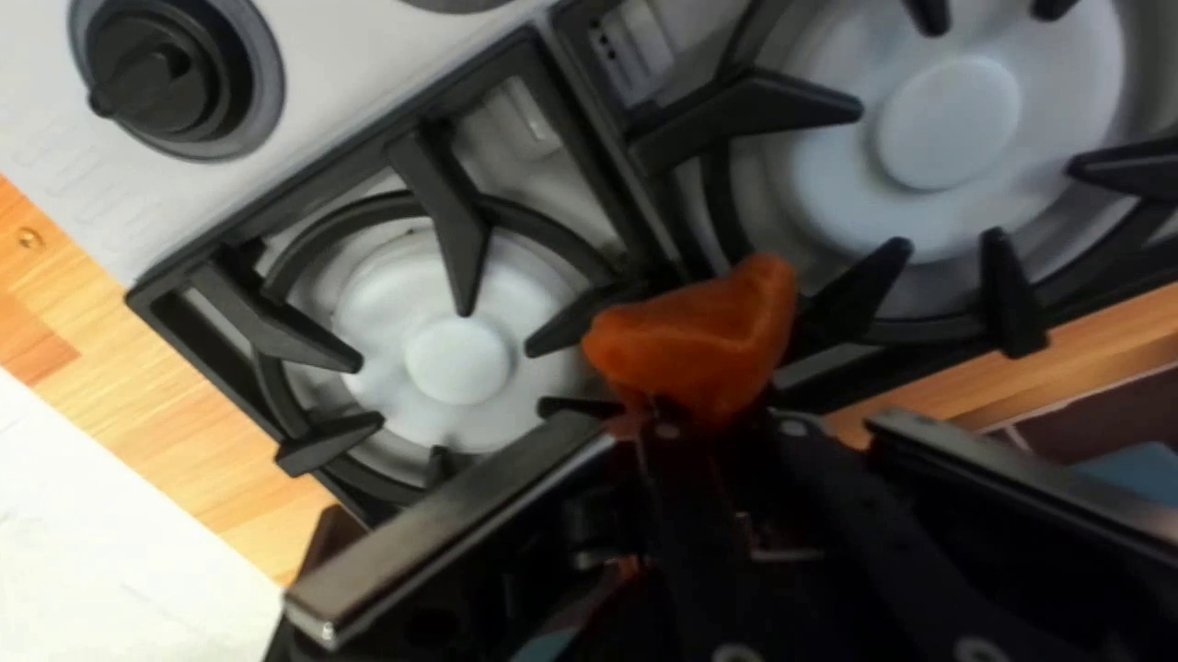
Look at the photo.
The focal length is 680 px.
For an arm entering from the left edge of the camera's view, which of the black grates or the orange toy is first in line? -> the black grates
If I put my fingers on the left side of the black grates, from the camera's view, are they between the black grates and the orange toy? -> no
